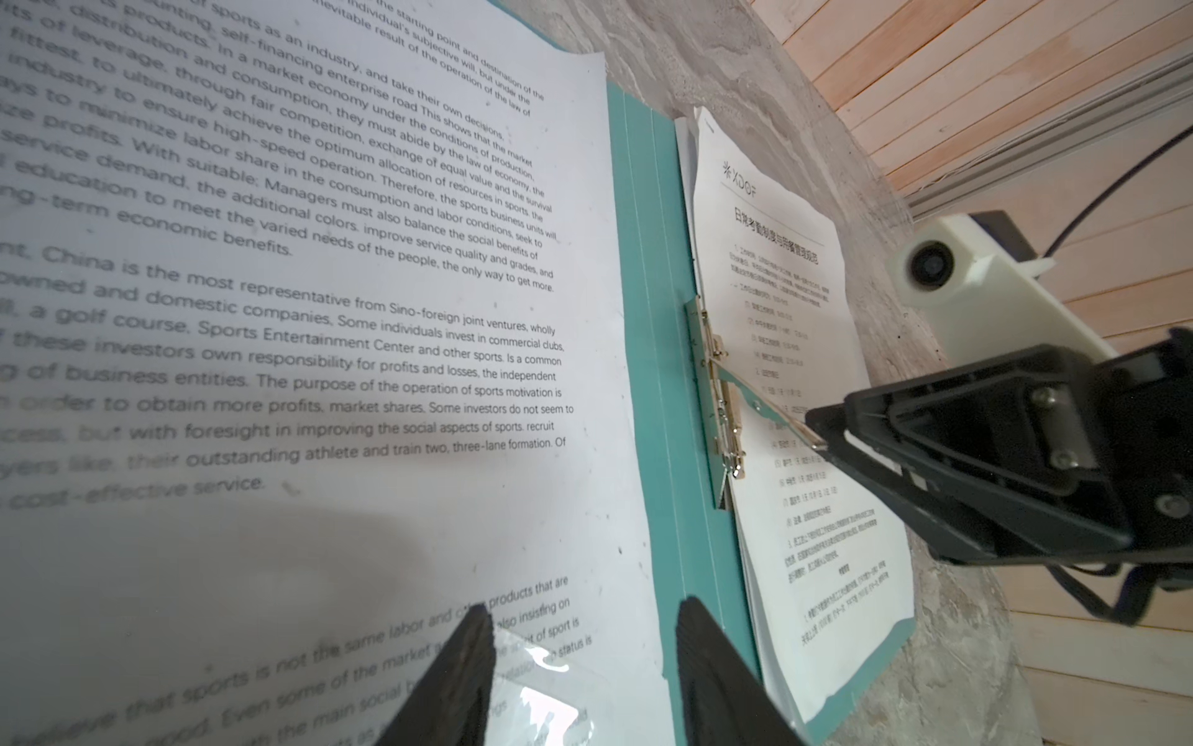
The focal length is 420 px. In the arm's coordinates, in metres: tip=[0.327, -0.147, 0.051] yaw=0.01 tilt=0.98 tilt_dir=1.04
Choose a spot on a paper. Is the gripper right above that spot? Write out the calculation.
Paper: at (317, 431)
Where the gripper would land: (502, 606)
Error right in the picture ≈ -0.054 m
Error up in the picture ≈ 0.042 m
Picture right, in the arm's axes = (cos(yaw), sin(yaw)) = (cos(0.01), sin(0.01)) = (1.000, 0.010)
Picture up, in the arm's axes = (-sin(yaw), cos(yaw)) = (-0.010, 1.000)
Move = error right × picture right + error up × picture up = -0.054 × (1.000, 0.010) + 0.042 × (-0.010, 1.000) = (-0.054, 0.041) m
Target = tip + move = (0.327, -0.147) + (-0.054, 0.041) = (0.273, -0.106) m
Length of the move = √((-0.054)² + 0.041²) = 0.068 m
Lined up (within 0.02 m)? 0.068 ≥ 0.02, so no
